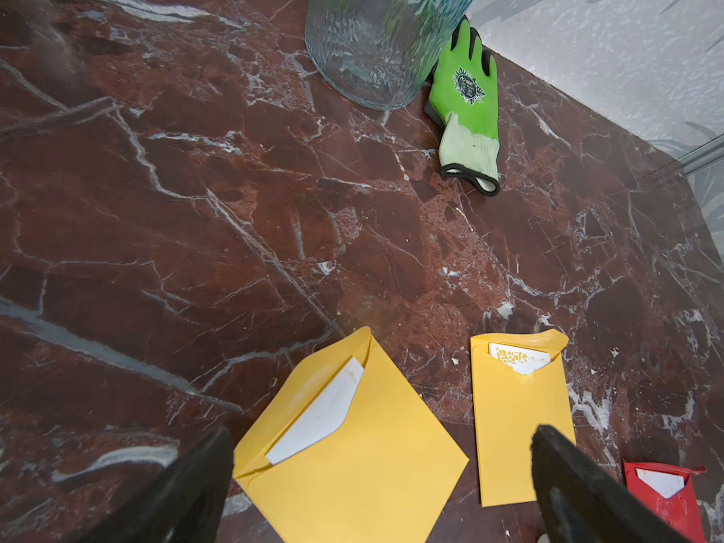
how much left or right till im lined up with the wide envelope at <366, 487>
Roughly is fine.
Left 1 cm.
Is the wide envelope at <366, 487> still farther away than 10 cm along the line the tool tip is pointing?
A) Yes B) No
B)
camera image wise should i go up or down to be aiming at the wide envelope at <366, 487>
A) down B) up
A)
